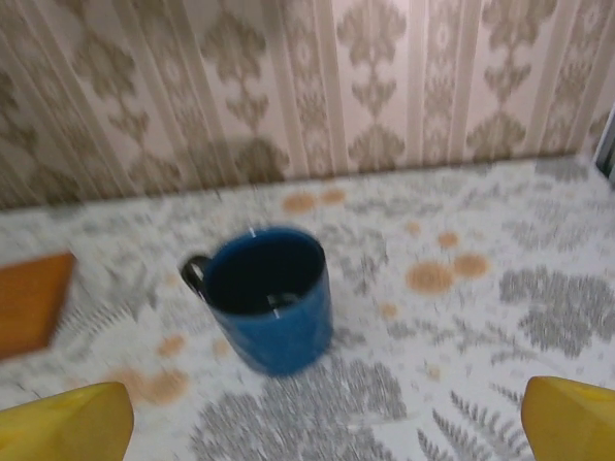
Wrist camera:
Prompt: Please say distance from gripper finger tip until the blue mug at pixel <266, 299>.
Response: approximately 25.1 cm

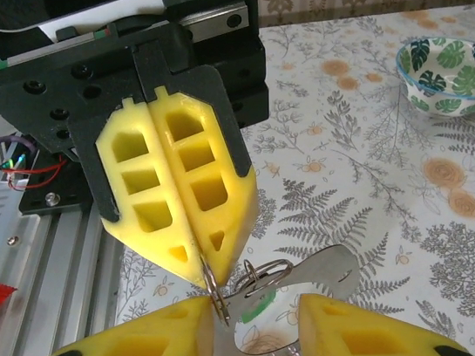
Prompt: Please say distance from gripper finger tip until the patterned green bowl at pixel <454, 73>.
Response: approximately 44.5 cm

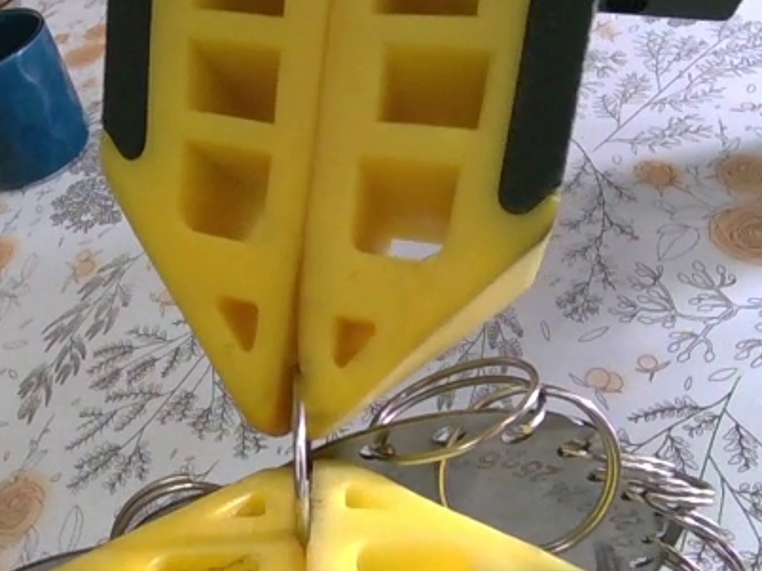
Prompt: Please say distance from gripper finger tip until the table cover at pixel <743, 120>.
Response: approximately 37.2 cm

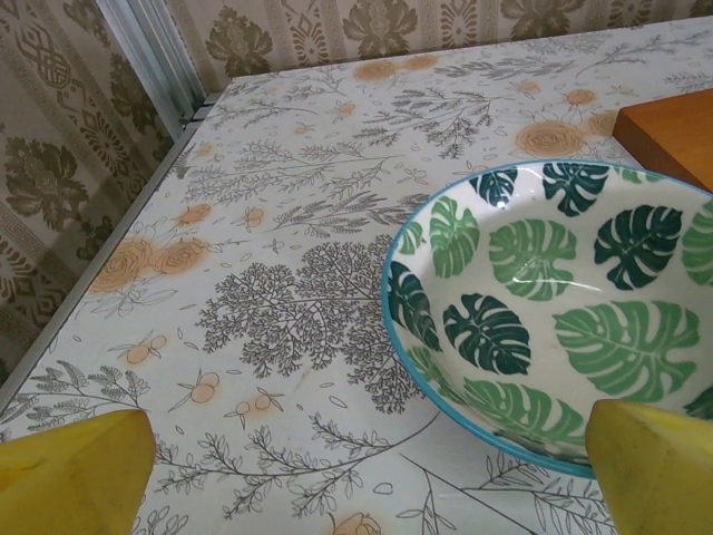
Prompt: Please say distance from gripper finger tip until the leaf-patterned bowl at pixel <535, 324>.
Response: approximately 11.0 cm

